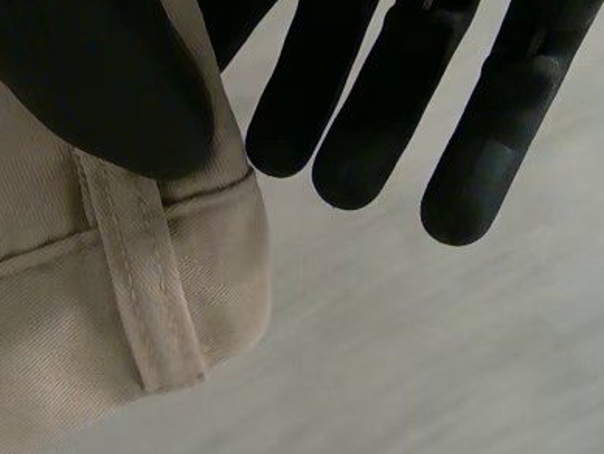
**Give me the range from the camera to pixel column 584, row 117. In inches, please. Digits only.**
22.1

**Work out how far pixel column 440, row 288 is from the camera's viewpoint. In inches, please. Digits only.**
21.1

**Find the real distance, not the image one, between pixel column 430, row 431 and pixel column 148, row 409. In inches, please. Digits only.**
9.4

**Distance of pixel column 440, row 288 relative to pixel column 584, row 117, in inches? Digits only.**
8.1

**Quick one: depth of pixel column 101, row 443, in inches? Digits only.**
19.6

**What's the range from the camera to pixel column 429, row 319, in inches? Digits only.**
20.9

